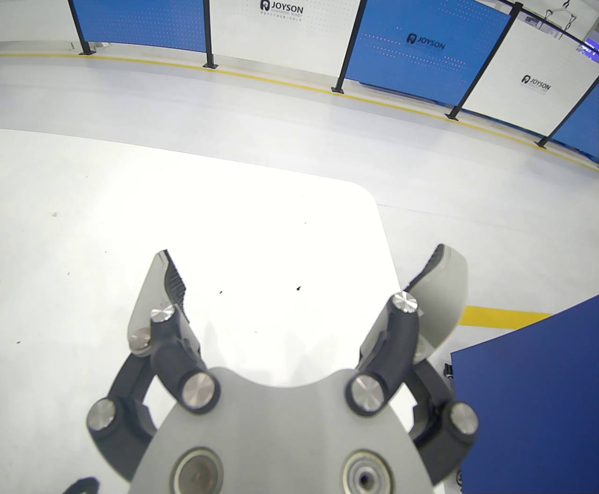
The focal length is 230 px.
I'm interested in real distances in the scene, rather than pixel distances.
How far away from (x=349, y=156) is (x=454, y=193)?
83.4 cm

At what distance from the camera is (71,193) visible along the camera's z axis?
1.033ft

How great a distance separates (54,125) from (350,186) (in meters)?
2.04

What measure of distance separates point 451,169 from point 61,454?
2393 mm

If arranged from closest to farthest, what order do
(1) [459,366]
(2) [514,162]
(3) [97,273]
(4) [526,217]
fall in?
1. (3) [97,273]
2. (1) [459,366]
3. (4) [526,217]
4. (2) [514,162]

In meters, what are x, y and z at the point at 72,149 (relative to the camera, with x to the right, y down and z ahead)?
(-0.376, -0.161, 0.370)

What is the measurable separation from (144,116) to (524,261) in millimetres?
2752

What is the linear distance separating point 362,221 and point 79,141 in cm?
52.1

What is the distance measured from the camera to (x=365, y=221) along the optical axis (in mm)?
376

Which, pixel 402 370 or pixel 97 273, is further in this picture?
pixel 97 273

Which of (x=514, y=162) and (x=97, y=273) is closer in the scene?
(x=97, y=273)

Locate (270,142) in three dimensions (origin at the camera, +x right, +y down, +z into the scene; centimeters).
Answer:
(-14.1, -71.7, 160.7)

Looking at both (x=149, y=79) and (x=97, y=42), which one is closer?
(x=149, y=79)

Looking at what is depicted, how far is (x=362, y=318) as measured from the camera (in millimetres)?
270

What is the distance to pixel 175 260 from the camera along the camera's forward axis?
11.00 inches

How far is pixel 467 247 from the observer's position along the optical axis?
4.238 feet

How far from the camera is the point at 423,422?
7.1cm

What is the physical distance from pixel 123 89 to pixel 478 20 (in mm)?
3309

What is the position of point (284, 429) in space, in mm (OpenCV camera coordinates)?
(-1, 45, 53)

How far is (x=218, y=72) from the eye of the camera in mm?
2229

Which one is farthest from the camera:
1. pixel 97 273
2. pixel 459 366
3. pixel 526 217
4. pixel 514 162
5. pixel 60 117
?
pixel 514 162

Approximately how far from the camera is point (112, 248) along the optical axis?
0.903 ft

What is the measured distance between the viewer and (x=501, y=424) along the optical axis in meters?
0.52
